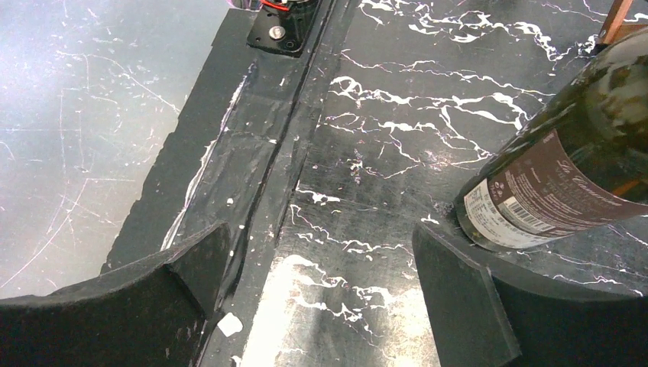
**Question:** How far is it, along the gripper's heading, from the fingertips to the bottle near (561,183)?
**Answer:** 19mm

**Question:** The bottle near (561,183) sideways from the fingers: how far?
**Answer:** 116mm to the right

